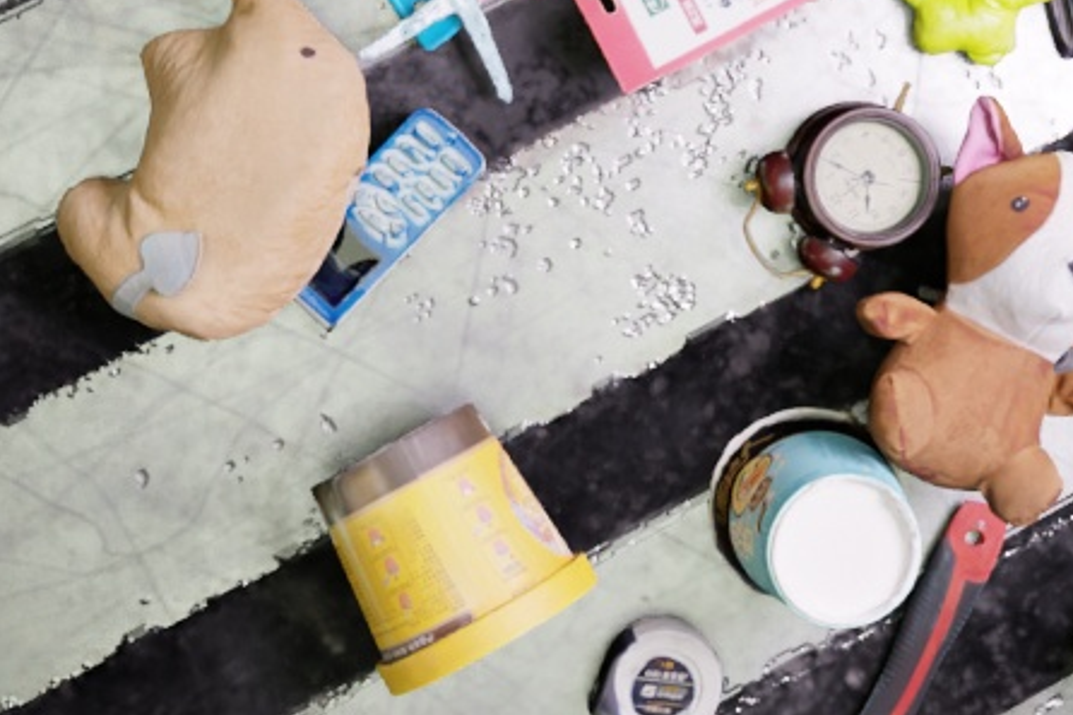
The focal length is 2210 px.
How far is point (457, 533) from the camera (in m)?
1.07
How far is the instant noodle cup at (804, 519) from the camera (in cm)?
115.7
